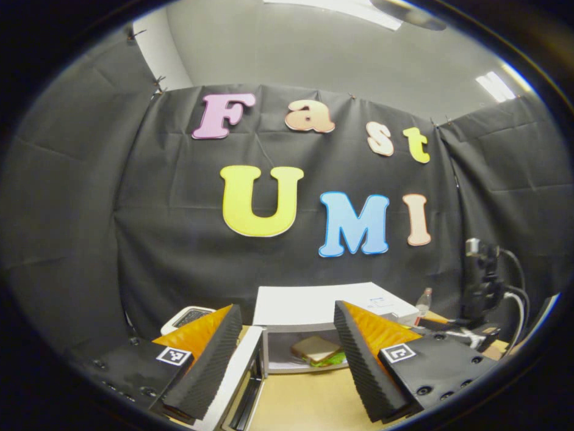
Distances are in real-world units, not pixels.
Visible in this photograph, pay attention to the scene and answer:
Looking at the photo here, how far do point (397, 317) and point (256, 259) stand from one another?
563 millimetres

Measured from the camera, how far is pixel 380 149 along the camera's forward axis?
2.931 ft

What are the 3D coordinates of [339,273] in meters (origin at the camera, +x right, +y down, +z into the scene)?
(0.232, 0.290, 0.802)

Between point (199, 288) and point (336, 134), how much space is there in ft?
3.379

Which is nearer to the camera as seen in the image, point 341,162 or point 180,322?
point 180,322

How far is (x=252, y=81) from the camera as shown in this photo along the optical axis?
1873 millimetres

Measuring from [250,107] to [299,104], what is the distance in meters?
0.262

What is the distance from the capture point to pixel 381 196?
86.8cm

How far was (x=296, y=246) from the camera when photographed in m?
0.788

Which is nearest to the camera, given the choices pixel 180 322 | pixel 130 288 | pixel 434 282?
pixel 180 322

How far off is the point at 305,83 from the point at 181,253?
242.4 centimetres

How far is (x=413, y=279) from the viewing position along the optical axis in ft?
2.652

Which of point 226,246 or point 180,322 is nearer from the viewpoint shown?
point 180,322

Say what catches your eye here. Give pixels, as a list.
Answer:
- door [241, 373]

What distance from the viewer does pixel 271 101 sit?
872mm

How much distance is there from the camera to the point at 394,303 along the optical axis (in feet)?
1.416

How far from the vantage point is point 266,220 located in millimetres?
768

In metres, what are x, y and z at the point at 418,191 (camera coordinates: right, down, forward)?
(0.727, -0.155, 0.899)
